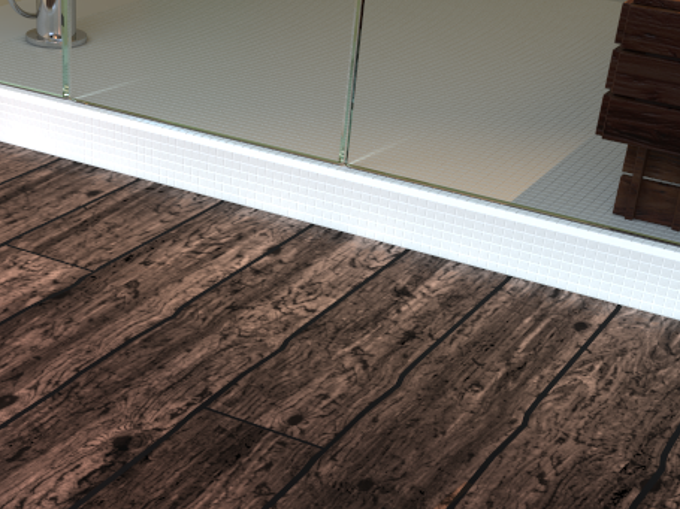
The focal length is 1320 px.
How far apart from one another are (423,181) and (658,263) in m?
0.47

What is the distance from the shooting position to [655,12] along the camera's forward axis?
2.25 m

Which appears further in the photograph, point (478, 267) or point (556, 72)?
point (478, 267)

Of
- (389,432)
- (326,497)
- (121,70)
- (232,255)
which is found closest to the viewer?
(326,497)

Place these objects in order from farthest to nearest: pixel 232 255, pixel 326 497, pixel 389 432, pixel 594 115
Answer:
pixel 232 255, pixel 594 115, pixel 389 432, pixel 326 497

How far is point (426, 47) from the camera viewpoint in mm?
2464

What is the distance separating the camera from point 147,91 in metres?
2.79

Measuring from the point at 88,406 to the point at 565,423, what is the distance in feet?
2.39

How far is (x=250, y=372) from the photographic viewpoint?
6.93ft

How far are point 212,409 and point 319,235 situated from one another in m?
0.72

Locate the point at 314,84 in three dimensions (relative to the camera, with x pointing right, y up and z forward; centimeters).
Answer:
(-5, 33, 260)

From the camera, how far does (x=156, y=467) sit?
1.84 metres

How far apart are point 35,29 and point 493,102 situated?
1.06 m

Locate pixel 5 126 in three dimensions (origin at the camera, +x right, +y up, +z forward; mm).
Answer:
(-761, 292, 2979)

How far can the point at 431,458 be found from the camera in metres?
1.93

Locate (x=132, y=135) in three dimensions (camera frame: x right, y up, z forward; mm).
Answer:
(-445, 256, 2821)

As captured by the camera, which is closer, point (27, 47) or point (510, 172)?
point (510, 172)

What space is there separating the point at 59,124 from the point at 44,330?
0.84 meters

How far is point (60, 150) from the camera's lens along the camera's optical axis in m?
2.93

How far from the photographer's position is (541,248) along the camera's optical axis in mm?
2484

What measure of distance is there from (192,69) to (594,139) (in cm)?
84

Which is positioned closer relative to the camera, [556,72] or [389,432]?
[389,432]

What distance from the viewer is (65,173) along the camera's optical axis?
2.85 meters
